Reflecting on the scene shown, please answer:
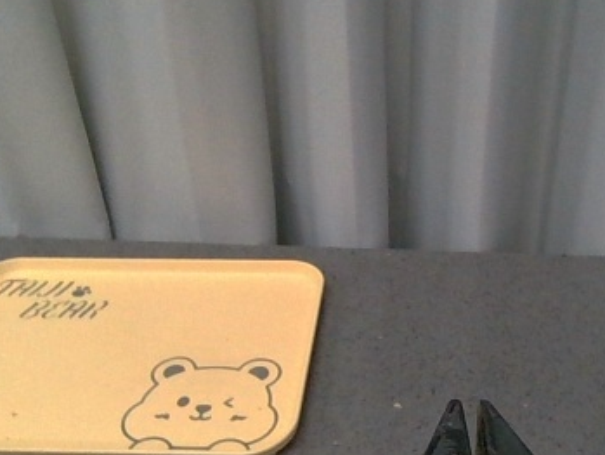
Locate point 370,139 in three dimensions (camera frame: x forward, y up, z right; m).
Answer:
(0.613, 0.077, 0.061)

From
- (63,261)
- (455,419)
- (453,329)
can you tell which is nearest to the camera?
(455,419)

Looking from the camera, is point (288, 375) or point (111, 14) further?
point (111, 14)

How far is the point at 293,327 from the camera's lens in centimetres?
55.1

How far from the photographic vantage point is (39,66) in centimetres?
60.6

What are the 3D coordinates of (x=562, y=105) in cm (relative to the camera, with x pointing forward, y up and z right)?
(59.8, 11.0, 23.2)

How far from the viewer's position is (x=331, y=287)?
610 millimetres

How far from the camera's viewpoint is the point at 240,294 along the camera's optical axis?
59.8 cm

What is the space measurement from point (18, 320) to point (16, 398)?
10.0 cm

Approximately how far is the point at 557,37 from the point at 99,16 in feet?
1.25

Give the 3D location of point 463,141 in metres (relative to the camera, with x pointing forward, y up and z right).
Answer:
(0.604, 0.076, 0.143)

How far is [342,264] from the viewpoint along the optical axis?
641mm

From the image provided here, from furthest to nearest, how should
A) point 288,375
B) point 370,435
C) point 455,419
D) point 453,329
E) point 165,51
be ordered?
point 165,51, point 453,329, point 288,375, point 370,435, point 455,419

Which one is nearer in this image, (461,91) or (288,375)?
(288,375)

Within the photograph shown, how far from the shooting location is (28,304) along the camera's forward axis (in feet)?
2.00

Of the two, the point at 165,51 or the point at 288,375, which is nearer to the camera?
the point at 288,375

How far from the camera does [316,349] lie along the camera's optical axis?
531 millimetres

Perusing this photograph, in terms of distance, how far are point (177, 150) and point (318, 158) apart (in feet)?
0.41

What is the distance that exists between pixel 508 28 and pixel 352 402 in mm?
320

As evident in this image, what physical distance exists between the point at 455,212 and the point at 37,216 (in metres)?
0.39

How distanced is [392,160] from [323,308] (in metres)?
0.16

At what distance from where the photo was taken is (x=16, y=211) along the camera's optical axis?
68.7 cm

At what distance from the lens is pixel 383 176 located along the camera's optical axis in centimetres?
63.8
